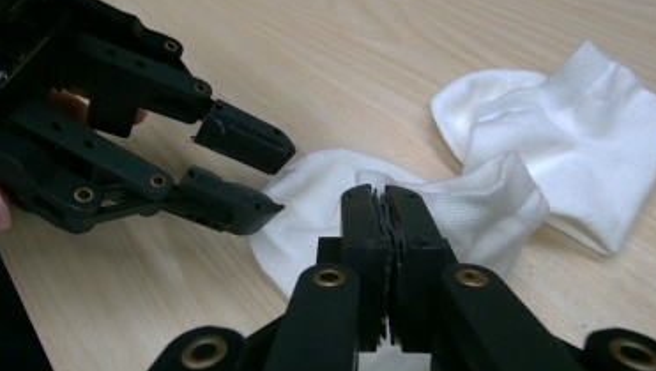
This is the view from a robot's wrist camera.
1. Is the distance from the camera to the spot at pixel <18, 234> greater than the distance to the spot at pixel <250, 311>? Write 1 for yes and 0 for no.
1
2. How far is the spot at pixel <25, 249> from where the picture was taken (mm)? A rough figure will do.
The image puts the spot at pixel <25, 249> at a depth of 195 millimeters.
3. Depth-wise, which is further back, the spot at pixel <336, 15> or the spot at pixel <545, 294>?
Ranking the spot at pixel <336, 15> and the spot at pixel <545, 294> by depth, the farther comes out as the spot at pixel <336, 15>.
